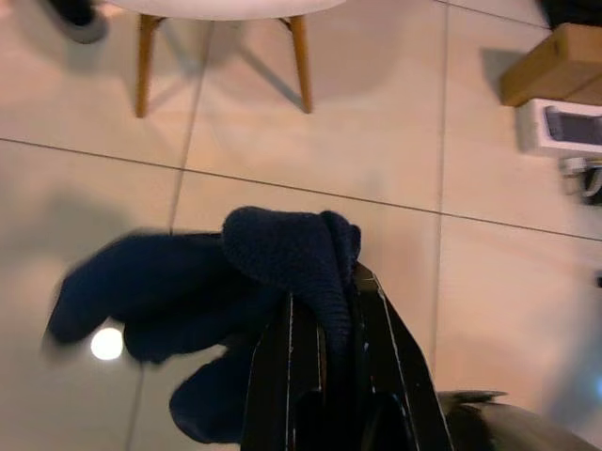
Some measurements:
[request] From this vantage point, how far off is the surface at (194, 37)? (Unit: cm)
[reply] 87.7cm
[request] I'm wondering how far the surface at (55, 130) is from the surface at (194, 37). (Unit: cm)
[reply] 36.3cm
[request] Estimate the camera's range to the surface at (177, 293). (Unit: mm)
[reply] 118mm
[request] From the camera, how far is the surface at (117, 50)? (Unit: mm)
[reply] 856mm
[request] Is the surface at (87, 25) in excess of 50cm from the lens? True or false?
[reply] true
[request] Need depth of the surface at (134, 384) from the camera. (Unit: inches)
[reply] 28.4in
